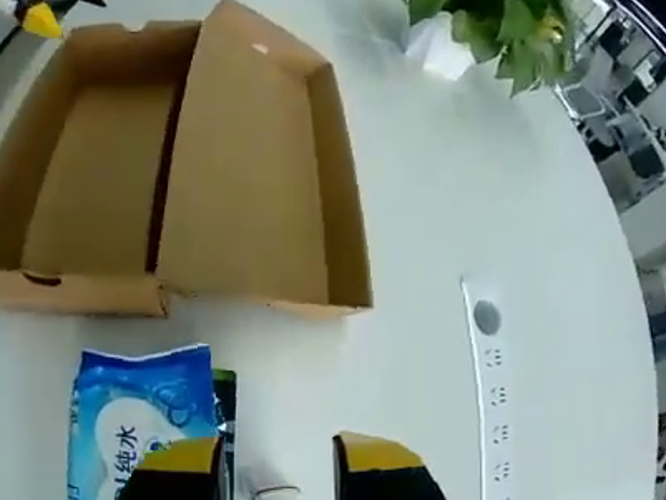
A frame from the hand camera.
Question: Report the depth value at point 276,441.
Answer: 9.5 inches

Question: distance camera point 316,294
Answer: 11.5 inches

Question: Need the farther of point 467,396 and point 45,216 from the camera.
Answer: point 467,396

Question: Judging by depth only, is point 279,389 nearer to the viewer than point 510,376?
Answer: yes

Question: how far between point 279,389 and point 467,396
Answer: 7.5 inches

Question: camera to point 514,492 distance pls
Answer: 11.1 inches

